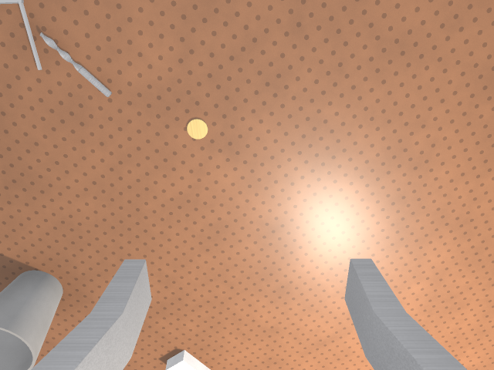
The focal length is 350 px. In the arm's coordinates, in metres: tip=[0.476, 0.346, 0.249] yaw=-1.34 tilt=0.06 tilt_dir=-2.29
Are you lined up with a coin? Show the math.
Coin: pixel (197, 129)
Spot straight below the gripper: (239, 112)
Error right in the image ≈ -0.045 m
Error up in the image ≈ -0.017 m
Image right, in the arm's axes = (cos(yaw), sin(yaw)) = (cos(-1.34), sin(-1.34)) = (0.229, -0.973)
Image up, in the arm's axes = (-sin(yaw), cos(yaw)) = (0.973, 0.229)
Move = error right * image right + error up * image up = -0.045 * (0.229, -0.973) + (-0.017) * (0.973, 0.229) = (-0.027, 0.040) m
Goal = tip + move = (0.476, 0.346) + (-0.027, 0.040) = (0.449, 0.386) m
Distance to move = sqrt((-0.027)^2 + 0.040^2) = 0.048 m
Lined up (within 0.02 m)? 0.048 >= 0.02, so no
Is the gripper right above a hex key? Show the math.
Hex key: pixel (27, 28)
Spot straight below the gripper: (239, 112)
Error right in the image ≈ -0.196 m
Error up in the image ≈ 0.084 m
Image right, in the arm's axes = (cos(yaw), sin(yaw)) = (cos(-1.34), sin(-1.34)) = (0.229, -0.973)
Image up, in the arm's axes = (-sin(yaw), cos(yaw)) = (0.973, 0.229)
Move = error right * image right + error up * image up = -0.196 * (0.229, -0.973) + 0.084 * (0.973, 0.229) = (0.037, 0.210) m
Goal = tip + move = (0.476, 0.346) + (0.037, 0.210) = (0.513, 0.556) m
Distance to move = sqrt(0.037^2 + 0.210^2) = 0.213 m
Lined up (within 0.02 m)? 0.213 >= 0.02, so no
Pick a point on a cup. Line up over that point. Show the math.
Cup: pixel (26, 317)
Spot straight below the gripper: (239, 112)
Error right in the image ≈ -0.242 m
Error up in the image ≈ -0.209 m
Image right, in the arm's axes = (cos(yaw), sin(yaw)) = (cos(-1.34), sin(-1.34)) = (0.229, -0.973)
Image up, in the arm's axes = (-sin(yaw), cos(yaw)) = (0.973, 0.229)
Move = error right * image right + error up * image up = -0.242 * (0.229, -0.973) + (-0.209) * (0.973, 0.229) = (-0.259, 0.188) m
Goal = tip + move = (0.476, 0.346) + (-0.259, 0.188) = (0.217, 0.534) m
Distance to move = sqrt((-0.259)^2 + 0.188^2) = 0.320 m
Already lined up (within 0.02 m)? 0.320 >= 0.02, so no
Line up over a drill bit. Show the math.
Drill bit: pixel (77, 66)
Spot straight below the gripper: (239, 112)
Error right in the image ≈ -0.157 m
Error up in the image ≈ 0.049 m
Image right, in the arm's axes = (cos(yaw), sin(yaw)) = (cos(-1.34), sin(-1.34)) = (0.229, -0.973)
Image up, in the arm's axes = (-sin(yaw), cos(yaw)) = (0.973, 0.229)
Move = error right * image right + error up * image up = -0.157 * (0.229, -0.973) + 0.049 * (0.973, 0.229) = (0.012, 0.164) m
Goal = tip + move = (0.476, 0.346) + (0.012, 0.164) = (0.488, 0.510) m
Distance to move = sqrt(0.012^2 + 0.164^2) = 0.164 m
Already lined up (within 0.02 m)? 0.164 >= 0.02, so no
